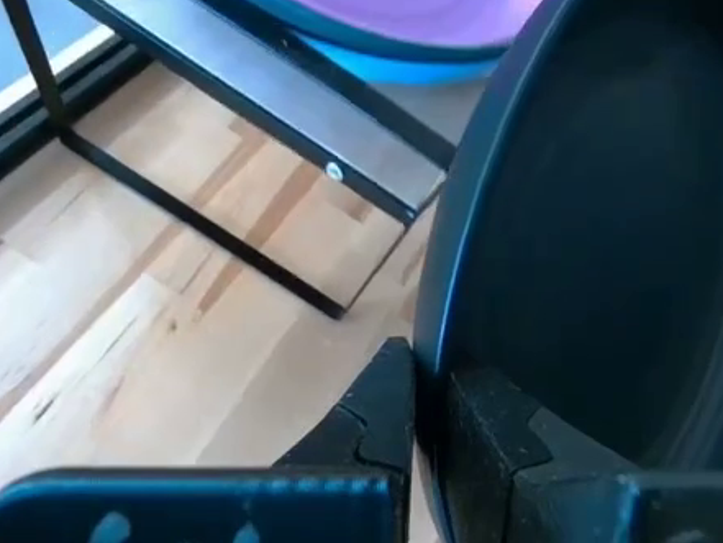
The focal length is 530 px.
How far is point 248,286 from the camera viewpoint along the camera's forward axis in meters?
0.328

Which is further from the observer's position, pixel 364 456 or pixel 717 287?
pixel 717 287

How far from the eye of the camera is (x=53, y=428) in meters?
0.268

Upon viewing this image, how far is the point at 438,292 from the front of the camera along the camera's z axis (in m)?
0.090

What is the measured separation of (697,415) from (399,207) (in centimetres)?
12.7

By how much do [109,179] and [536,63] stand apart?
308 mm

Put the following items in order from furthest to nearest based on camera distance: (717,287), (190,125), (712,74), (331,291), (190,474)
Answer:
(190,125) → (331,291) → (717,287) → (712,74) → (190,474)

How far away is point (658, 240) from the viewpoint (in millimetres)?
156

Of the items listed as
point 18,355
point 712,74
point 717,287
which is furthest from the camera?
point 18,355

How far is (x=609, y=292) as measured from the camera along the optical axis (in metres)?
0.149

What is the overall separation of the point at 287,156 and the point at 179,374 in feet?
0.549

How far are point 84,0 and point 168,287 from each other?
15.7cm

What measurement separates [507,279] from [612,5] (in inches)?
2.78

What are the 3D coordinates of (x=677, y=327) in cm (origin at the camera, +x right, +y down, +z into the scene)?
(10.3, 1.8, 16.8)

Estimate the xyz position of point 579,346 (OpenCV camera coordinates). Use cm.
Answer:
(6.1, 2.1, 14.5)

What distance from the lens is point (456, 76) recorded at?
0.199 metres

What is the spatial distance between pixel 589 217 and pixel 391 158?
88mm

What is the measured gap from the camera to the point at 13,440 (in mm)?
262

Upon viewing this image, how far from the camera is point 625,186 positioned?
0.145 metres

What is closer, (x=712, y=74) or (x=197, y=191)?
(x=712, y=74)

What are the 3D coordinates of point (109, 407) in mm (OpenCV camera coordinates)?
(-131, 71, 279)

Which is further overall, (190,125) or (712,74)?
(190,125)

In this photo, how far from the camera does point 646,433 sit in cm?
16.5
